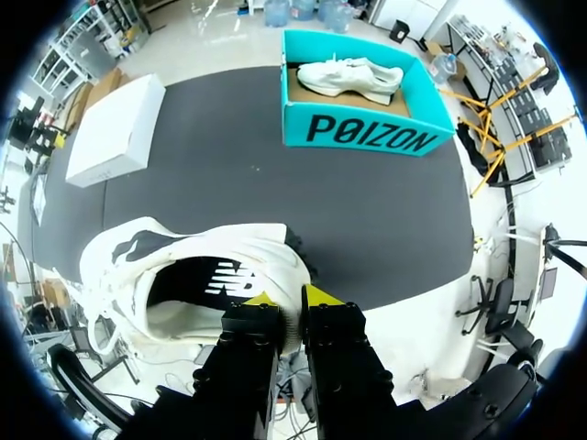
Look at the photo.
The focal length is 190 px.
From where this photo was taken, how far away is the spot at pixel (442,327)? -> 119.9 centimeters
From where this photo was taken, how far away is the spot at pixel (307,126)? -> 35.6 centimeters
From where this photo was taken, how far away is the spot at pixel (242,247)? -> 11.1 centimeters
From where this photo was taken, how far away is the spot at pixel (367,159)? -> 45.2 centimeters
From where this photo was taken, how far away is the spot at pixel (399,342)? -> 116.0 centimeters
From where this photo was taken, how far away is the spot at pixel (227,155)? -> 42.7 centimeters
